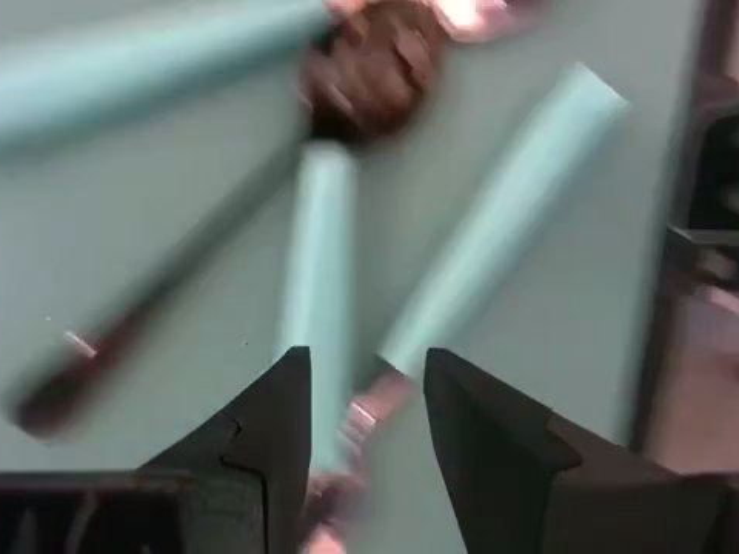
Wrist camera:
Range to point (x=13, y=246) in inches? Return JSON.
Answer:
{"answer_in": 5.1}
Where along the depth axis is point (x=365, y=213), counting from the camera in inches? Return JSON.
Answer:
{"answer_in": 6.1}
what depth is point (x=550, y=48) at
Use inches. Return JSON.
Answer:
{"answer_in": 6.6}
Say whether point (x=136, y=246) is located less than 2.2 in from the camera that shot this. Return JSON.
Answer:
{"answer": false}
